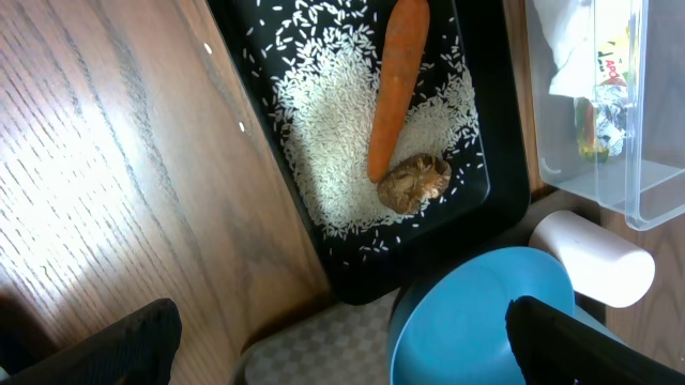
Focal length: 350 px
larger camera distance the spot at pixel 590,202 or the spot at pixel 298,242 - the spot at pixel 590,202
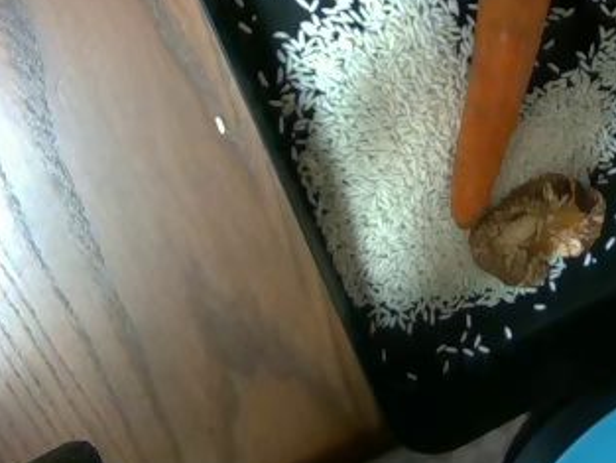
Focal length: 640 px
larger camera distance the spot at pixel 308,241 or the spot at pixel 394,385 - the spot at pixel 394,385
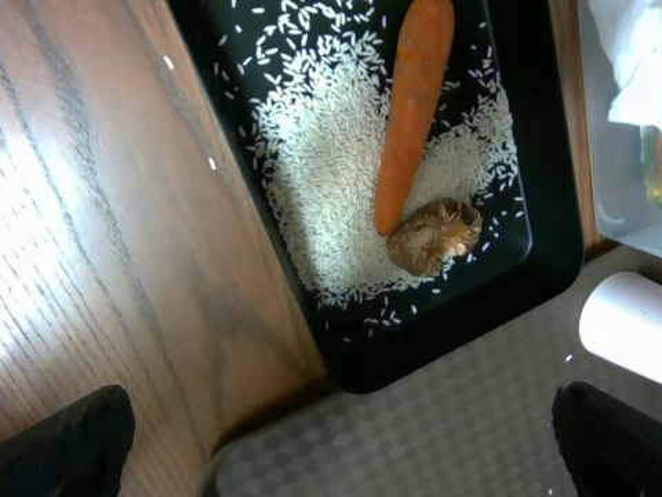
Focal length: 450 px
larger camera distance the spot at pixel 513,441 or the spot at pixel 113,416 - the spot at pixel 513,441
